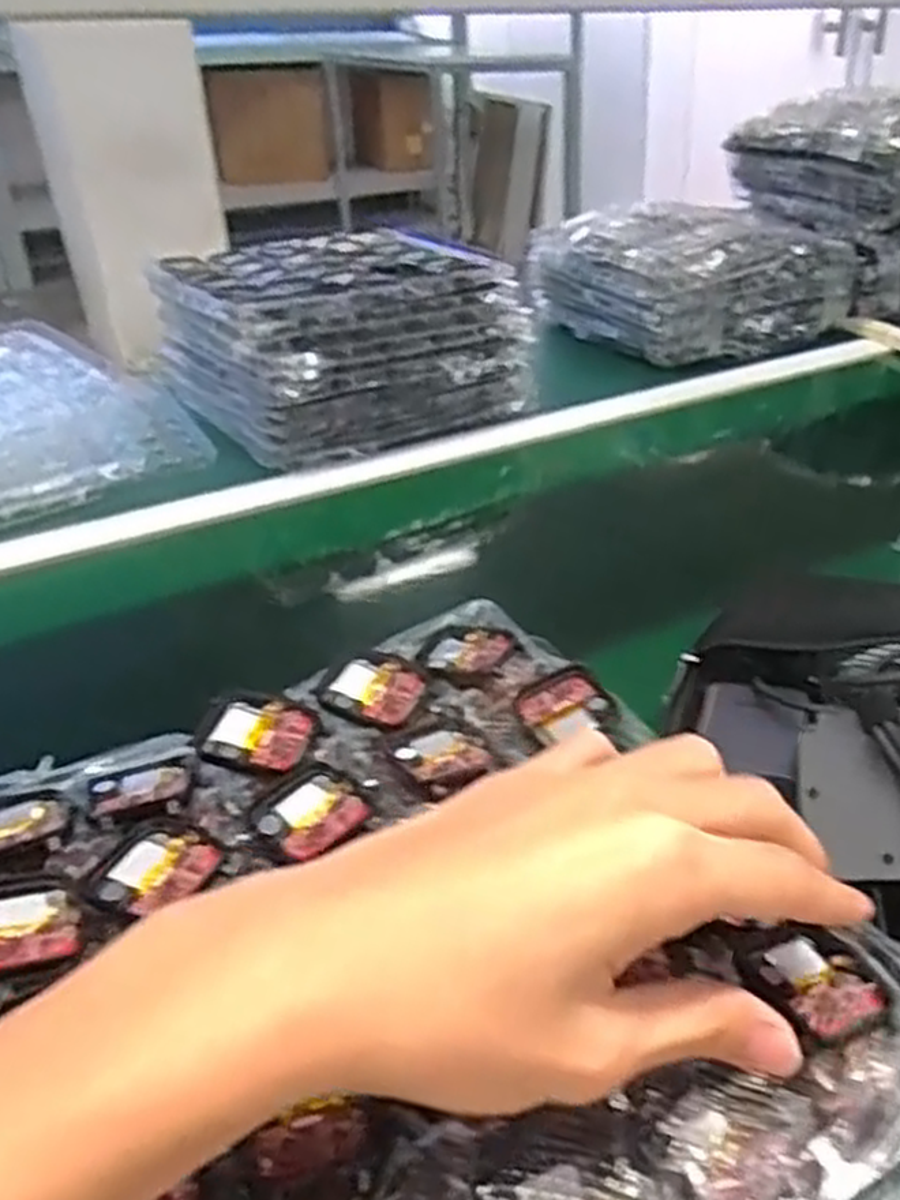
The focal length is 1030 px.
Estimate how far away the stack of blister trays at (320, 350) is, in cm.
99.0
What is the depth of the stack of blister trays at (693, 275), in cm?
120.3
